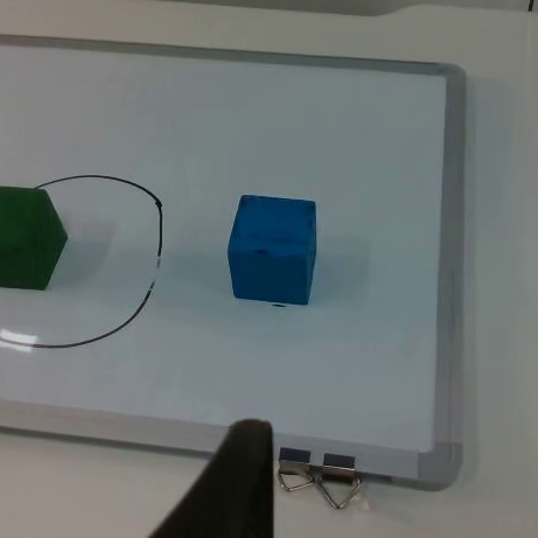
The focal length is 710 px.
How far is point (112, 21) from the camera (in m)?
0.694
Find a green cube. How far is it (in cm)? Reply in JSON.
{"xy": [7, 237], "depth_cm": 44.4}
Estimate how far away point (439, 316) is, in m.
0.457
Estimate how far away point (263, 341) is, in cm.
44.8
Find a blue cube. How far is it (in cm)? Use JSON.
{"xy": [272, 249], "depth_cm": 43.1}
